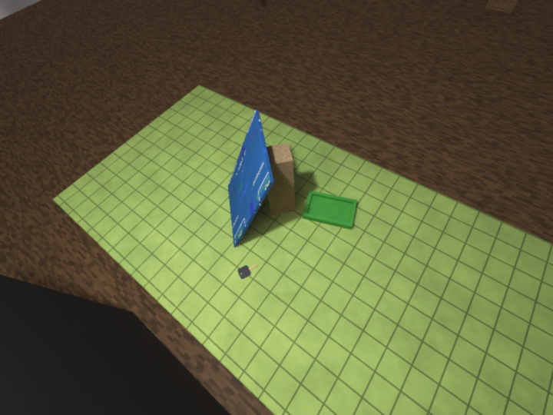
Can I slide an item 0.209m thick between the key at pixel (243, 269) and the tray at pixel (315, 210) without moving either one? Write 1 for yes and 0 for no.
0

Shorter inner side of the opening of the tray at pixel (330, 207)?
around 0.054m

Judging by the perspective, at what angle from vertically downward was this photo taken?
around 31 degrees

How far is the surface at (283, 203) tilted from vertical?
around 0 degrees

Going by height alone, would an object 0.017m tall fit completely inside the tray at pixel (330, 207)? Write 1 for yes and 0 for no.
0

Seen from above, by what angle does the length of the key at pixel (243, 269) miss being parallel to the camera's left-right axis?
around 27 degrees

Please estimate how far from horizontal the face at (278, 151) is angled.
around 0 degrees

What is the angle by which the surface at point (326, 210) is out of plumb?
around 90 degrees

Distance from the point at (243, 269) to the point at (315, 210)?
around 0.204m

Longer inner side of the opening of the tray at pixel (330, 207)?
around 0.094m

